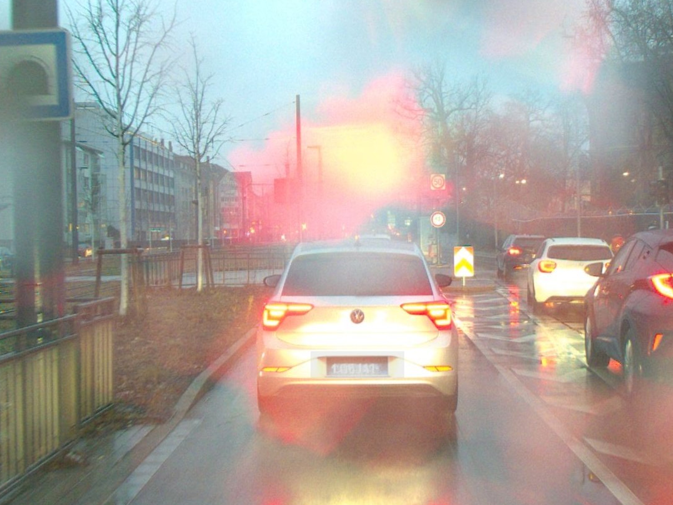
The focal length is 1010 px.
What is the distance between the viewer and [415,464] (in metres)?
7.78

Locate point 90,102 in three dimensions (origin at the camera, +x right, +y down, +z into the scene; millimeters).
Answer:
(-1706, -994, 7102)

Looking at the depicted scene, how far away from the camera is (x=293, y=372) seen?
25.7 feet

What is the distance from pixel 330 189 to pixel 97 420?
7.91 feet

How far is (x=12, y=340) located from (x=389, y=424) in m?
9.86

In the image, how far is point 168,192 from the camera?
733 cm

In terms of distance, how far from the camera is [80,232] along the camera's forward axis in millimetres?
7162

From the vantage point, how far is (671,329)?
818cm

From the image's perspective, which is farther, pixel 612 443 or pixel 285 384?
pixel 285 384

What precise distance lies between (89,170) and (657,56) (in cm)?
5126

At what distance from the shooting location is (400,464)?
7707 millimetres

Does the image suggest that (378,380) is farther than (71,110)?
Yes

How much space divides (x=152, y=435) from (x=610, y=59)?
5644cm

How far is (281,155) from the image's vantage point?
24.7 feet

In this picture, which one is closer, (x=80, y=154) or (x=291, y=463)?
(x=80, y=154)

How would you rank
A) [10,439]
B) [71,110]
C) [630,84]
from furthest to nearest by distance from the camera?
[630,84], [71,110], [10,439]

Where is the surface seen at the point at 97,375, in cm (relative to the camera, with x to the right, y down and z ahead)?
(-171, 84, 739)

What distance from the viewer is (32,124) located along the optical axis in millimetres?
7104

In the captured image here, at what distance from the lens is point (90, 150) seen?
719cm

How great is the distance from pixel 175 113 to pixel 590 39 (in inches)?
2209

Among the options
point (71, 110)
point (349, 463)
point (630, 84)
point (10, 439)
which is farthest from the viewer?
point (630, 84)

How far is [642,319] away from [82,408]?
14.8ft

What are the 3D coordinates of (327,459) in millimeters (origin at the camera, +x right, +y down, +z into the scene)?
(-64, 1496, 7706)
